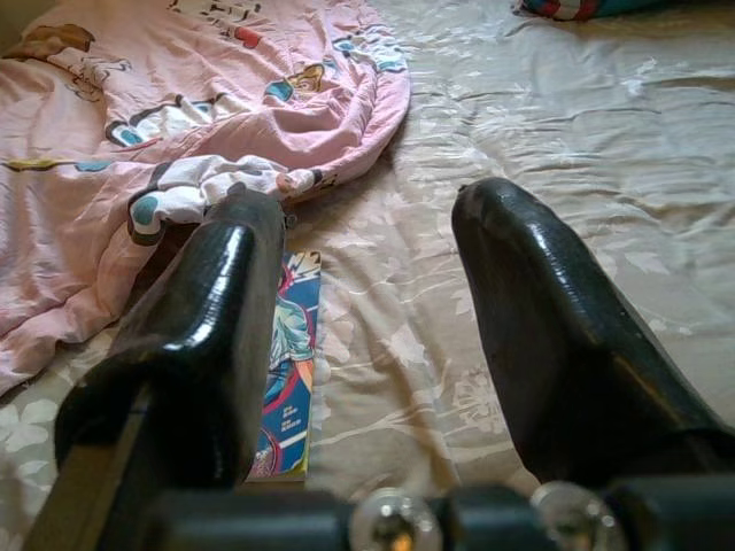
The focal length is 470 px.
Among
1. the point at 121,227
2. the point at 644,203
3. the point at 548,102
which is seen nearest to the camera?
the point at 121,227

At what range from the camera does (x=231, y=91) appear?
688 millimetres

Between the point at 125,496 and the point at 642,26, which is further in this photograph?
the point at 642,26

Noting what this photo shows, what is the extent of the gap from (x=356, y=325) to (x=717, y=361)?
0.30m

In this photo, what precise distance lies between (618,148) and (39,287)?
0.69 m

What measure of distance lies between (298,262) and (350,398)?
15.0 centimetres

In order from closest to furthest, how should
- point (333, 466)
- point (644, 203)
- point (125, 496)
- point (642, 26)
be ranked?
1. point (125, 496)
2. point (333, 466)
3. point (644, 203)
4. point (642, 26)

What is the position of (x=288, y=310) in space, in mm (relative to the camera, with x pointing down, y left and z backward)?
(37, 66, -409)

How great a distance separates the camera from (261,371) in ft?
0.27

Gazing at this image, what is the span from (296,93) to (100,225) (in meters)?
0.38

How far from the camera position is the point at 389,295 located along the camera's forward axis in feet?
1.41

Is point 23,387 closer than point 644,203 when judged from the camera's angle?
Yes

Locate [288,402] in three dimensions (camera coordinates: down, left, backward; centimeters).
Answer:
(10.0, 5.6, -34.5)

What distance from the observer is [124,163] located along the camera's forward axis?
1.494 ft

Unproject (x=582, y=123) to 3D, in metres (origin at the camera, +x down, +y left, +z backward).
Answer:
(-0.211, -0.319, -0.661)

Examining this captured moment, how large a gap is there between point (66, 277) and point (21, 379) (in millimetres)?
94

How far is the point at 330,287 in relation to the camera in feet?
1.43

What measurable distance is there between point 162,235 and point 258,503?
39.2 cm

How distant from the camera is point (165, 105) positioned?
657mm

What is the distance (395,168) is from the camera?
1.914ft

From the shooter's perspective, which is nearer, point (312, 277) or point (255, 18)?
point (312, 277)

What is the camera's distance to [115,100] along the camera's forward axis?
0.64 m

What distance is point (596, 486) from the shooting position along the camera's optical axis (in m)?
0.07
